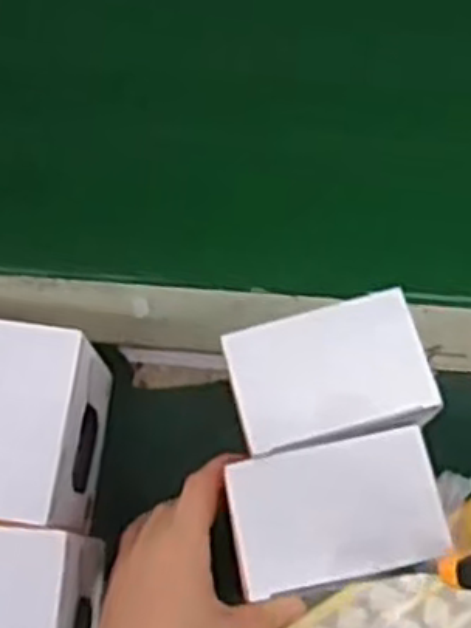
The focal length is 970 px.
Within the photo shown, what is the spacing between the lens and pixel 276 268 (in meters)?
1.270

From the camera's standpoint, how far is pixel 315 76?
1.176 meters

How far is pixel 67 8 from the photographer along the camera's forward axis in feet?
3.406

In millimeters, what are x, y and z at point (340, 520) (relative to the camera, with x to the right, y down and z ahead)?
(49, 95, 482)

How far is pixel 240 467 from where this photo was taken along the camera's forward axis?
49.2 centimetres

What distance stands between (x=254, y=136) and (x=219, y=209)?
102 millimetres

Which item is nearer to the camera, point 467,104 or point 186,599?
point 186,599

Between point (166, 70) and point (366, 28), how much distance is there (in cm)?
25.0

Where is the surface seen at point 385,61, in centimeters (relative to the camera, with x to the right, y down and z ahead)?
(18.6, -31.3, 117.0)

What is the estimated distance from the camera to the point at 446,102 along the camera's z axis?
3.906 ft

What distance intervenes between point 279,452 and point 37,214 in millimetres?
694

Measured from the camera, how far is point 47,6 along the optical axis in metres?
1.030

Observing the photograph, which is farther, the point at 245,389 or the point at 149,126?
the point at 149,126

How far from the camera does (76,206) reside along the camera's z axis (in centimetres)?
113.0

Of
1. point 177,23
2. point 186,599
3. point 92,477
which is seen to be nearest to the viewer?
point 186,599

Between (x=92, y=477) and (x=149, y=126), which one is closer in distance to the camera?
(x=92, y=477)

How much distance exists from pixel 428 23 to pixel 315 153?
213 millimetres

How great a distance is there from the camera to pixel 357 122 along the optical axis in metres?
1.204

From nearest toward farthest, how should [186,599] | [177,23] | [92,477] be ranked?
1. [186,599]
2. [92,477]
3. [177,23]

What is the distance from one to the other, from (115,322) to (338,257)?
69.6 centimetres

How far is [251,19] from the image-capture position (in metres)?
1.121

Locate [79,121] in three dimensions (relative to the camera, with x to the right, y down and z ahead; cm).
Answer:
(-18.2, -22.5, 110.5)

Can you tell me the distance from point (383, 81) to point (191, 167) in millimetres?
263
